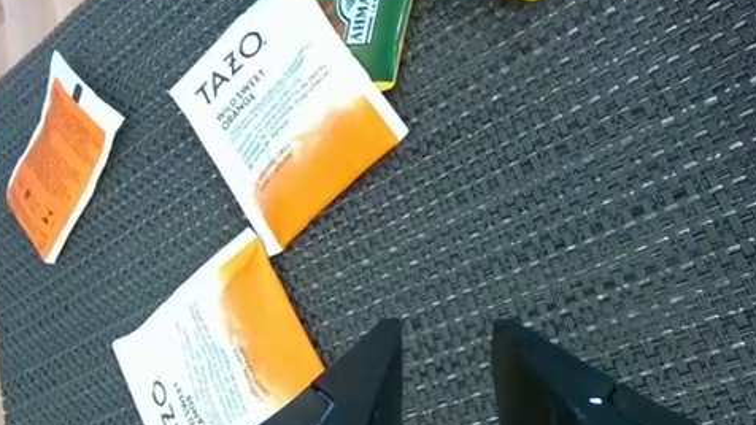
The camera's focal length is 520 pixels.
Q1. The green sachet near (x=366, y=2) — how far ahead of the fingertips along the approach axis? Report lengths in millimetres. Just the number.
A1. 93

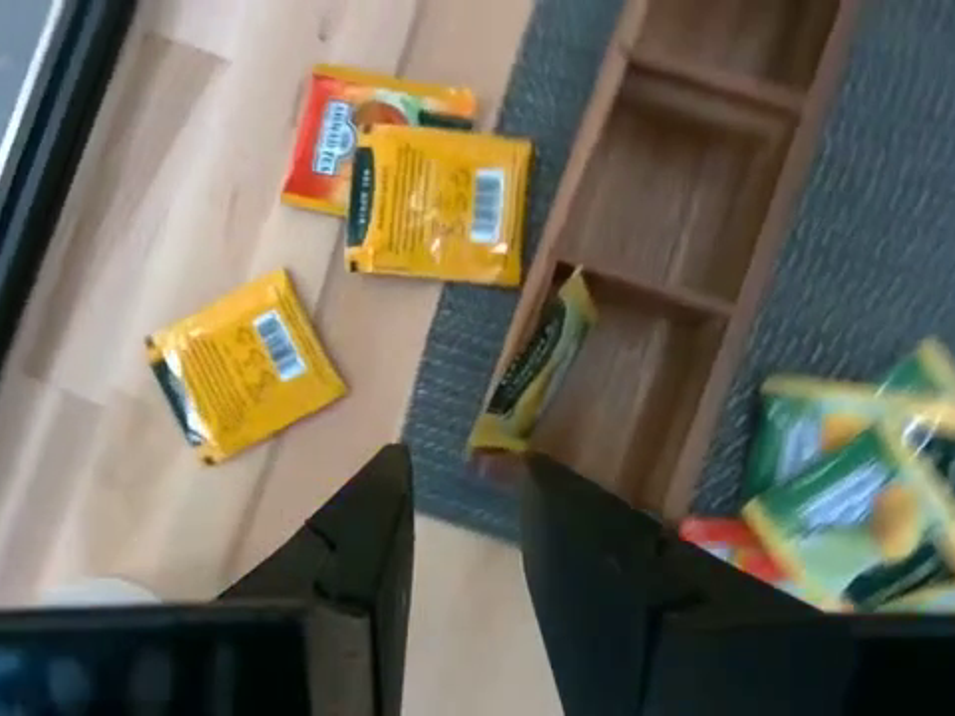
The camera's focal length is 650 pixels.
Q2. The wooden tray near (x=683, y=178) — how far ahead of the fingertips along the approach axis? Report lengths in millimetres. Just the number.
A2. 178

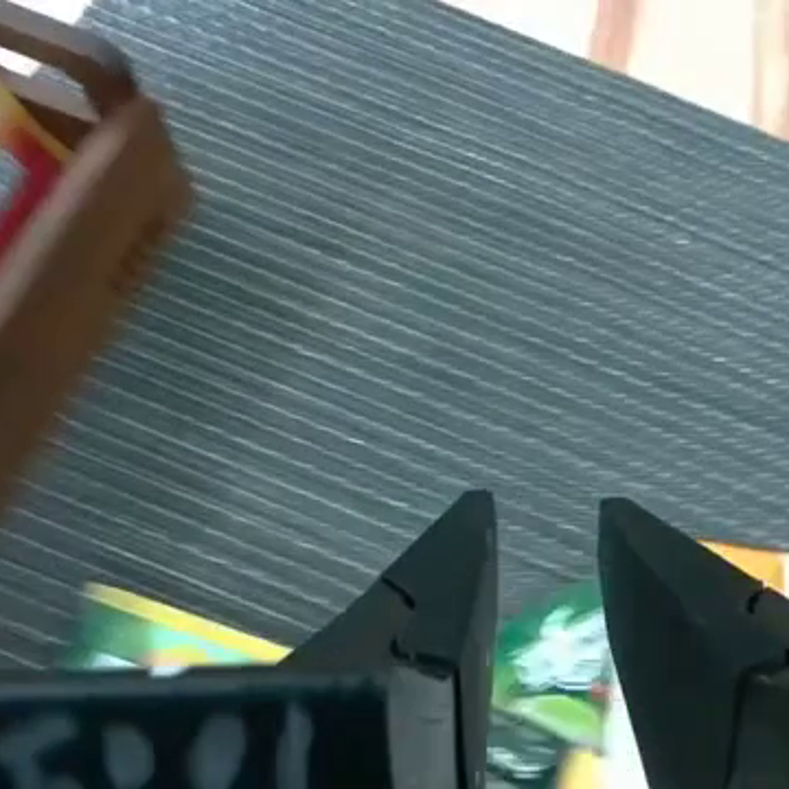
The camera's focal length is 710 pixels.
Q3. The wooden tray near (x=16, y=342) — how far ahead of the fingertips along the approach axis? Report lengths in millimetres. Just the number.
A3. 90

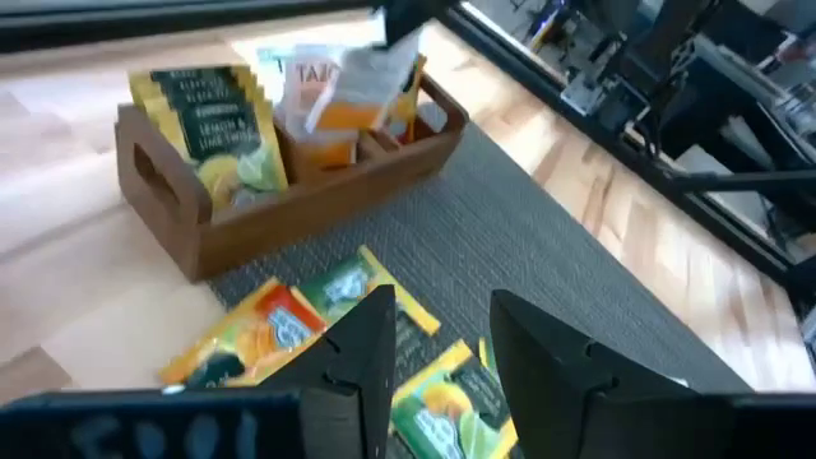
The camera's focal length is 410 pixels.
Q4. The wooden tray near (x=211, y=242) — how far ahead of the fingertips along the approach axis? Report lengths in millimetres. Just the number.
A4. 100

